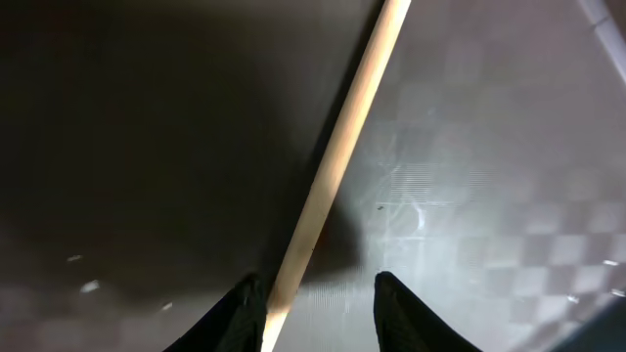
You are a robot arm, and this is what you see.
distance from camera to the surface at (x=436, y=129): 10 centimetres
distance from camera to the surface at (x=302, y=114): 9 centimetres
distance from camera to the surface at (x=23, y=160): 9 centimetres
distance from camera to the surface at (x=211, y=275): 10 centimetres
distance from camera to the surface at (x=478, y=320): 12 centimetres
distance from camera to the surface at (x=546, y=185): 11 centimetres
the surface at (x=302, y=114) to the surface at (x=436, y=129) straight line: 4 centimetres
